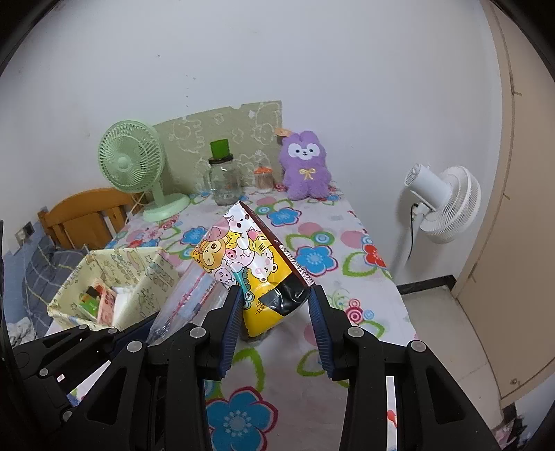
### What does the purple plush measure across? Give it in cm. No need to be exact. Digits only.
12

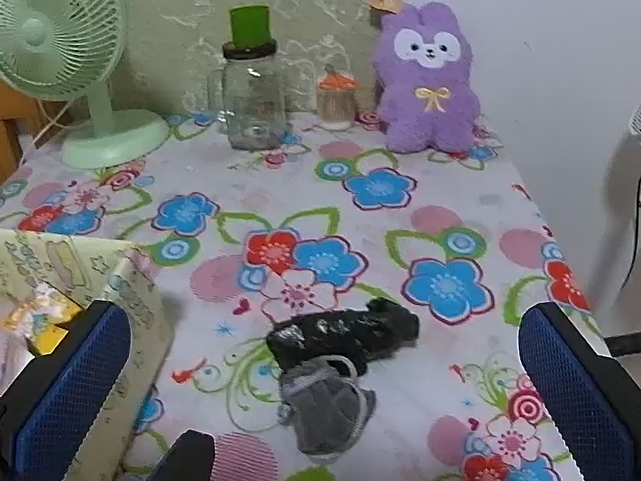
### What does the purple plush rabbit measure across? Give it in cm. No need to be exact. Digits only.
12

